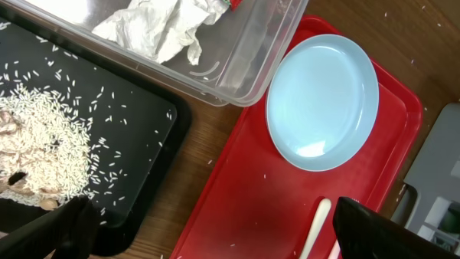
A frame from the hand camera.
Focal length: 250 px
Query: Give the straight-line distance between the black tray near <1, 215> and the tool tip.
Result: Roughly 27.4 centimeters.
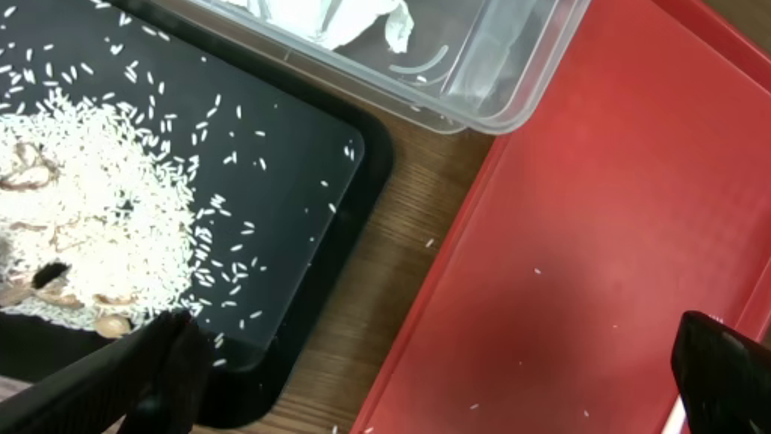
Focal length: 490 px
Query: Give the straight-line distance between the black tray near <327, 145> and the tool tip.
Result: Roughly 21.0 centimeters.
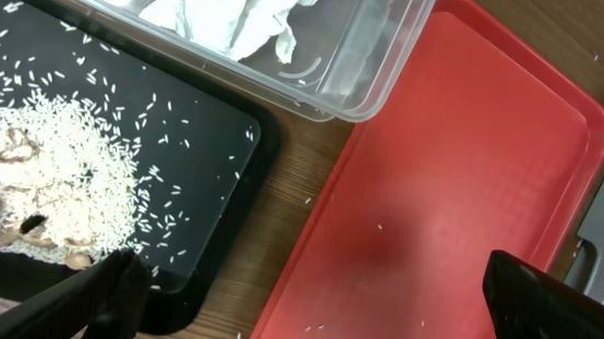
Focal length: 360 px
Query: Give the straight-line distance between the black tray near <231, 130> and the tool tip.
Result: Roughly 20.9 centimeters.
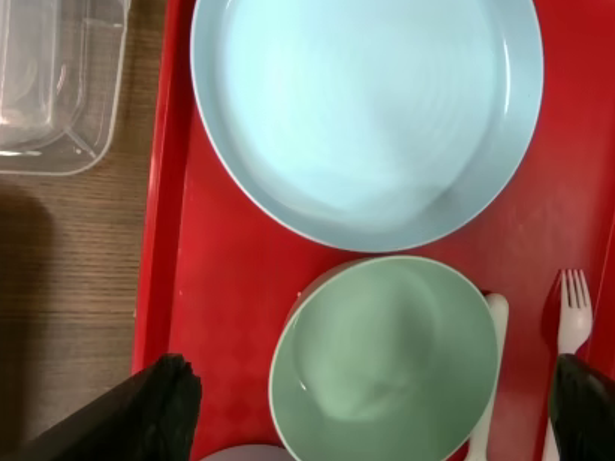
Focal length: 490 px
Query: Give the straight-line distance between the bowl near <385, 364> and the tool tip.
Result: Roughly 19.8 centimeters.
